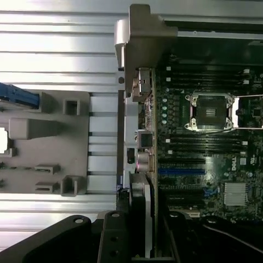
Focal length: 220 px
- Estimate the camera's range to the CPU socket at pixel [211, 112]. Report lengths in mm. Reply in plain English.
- The range from the camera to the CPU socket at pixel [211, 112] is 419 millimeters.
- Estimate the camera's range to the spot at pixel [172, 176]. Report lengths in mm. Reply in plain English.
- The range from the camera to the spot at pixel [172, 176] is 422 millimeters.
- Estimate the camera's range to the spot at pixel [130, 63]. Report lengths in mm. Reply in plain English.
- The range from the camera to the spot at pixel [130, 63] is 127 millimeters.
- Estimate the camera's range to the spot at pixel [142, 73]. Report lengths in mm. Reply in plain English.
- The range from the camera to the spot at pixel [142, 73] is 131 millimeters.
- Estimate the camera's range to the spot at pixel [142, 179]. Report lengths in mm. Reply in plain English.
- The range from the camera to the spot at pixel [142, 179] is 134 millimeters.
